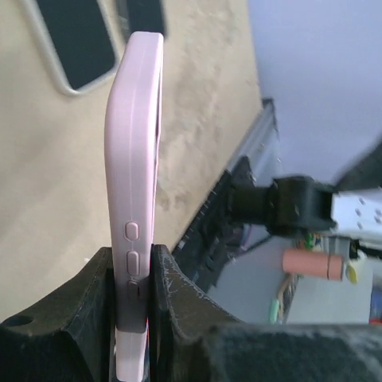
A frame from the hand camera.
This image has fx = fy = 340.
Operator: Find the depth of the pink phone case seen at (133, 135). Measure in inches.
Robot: approx. 3.2in
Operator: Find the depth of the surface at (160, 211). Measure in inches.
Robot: approx. 15.9in
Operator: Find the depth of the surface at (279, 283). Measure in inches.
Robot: approx. 35.1in
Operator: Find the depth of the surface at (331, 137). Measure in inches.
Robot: approx. 29.1in
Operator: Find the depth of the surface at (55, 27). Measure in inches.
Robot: approx. 9.6in
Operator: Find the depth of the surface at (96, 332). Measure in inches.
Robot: approx. 3.1in
